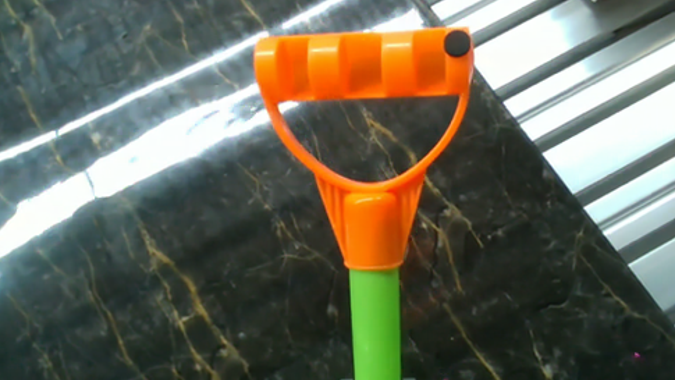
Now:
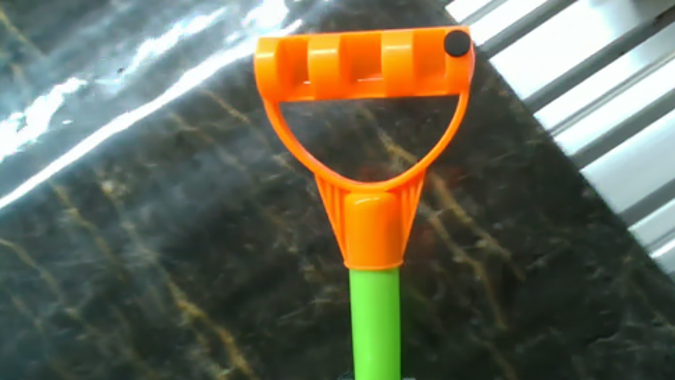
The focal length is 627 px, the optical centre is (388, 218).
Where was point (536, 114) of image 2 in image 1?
[505, 102]
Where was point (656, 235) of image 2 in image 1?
[605, 216]
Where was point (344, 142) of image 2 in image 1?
[325, 114]
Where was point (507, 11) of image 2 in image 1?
[481, 15]
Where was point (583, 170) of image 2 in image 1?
[545, 154]
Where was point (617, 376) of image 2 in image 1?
[565, 341]
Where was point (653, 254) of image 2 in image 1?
[603, 232]
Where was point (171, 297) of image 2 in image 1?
[142, 243]
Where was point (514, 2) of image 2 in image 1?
[488, 8]
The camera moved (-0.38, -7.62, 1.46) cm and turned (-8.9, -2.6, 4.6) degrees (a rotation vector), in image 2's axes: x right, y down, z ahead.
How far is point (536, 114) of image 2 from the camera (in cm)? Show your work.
Same point in image 1: (505, 102)
Lens distortion: small
With the camera's turn undone = (505, 102) rotated by (8.9, 2.6, -4.6) degrees = (526, -15)
Disparity in y = -15 - 114 = -129 px
Pixels from centre = -15 - 218 = -233 px
Depth = (focal length * move down - pixels from centre * move ahead) / disparity = (627 * (-7.62) - (-233) * 1.46) / (-129) = (-4777.74 - (-340.18)) / (-129) = -4437.56 / (-129) = 34.4 cm
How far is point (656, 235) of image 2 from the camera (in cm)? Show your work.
Same point in image 1: (605, 216)
Lens distortion: small
With the camera's turn undone = (605, 216) rotated by (8.9, 2.6, -4.6) degrees = (636, 98)
Disparity in y = 98 - 235 = -137 px
Pixels from centre = 98 - 218 = -120 px
Depth = (focal length * move down - pixels from centre * move ahead) / disparity = (627 * (-7.62) - (-120) * 1.46) / (-137) = (-4777.74 - (-175.2)) / (-137) = -4602.54 / (-137) = 33.6 cm
